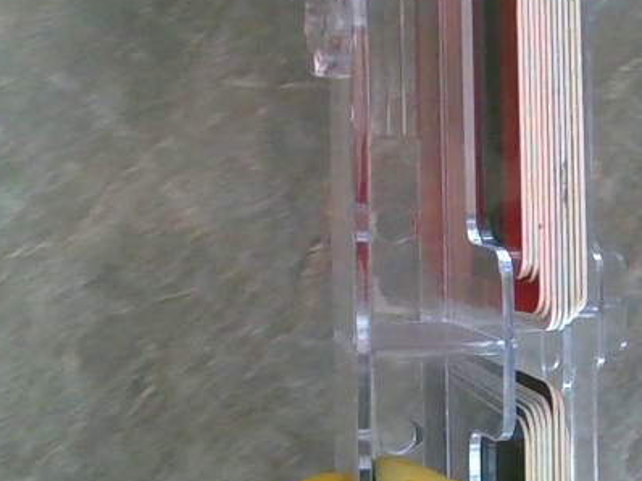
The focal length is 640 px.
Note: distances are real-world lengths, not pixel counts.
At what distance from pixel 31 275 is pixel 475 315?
0.360ft

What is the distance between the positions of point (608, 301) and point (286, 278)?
0.342 ft

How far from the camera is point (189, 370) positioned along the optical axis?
0.545 ft

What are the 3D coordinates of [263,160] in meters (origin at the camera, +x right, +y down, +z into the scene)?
(-0.015, -0.021, 0.173)

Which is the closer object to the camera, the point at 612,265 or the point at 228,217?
the point at 228,217

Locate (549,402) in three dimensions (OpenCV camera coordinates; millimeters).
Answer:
(41, 29, 110)

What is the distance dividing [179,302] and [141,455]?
0.131ft

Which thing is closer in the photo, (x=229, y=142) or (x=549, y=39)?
(x=549, y=39)

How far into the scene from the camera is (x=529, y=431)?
0.363 feet

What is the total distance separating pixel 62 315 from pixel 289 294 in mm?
57

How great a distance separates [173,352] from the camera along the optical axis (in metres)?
0.165

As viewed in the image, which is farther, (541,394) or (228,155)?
(228,155)

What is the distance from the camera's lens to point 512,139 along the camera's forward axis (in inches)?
3.92

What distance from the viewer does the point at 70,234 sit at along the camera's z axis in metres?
0.161

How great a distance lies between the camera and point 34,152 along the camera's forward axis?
6.28 inches

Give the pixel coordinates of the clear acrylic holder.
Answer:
(404, 196)

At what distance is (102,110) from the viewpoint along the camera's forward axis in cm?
16.4

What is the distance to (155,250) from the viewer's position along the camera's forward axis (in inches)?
6.51
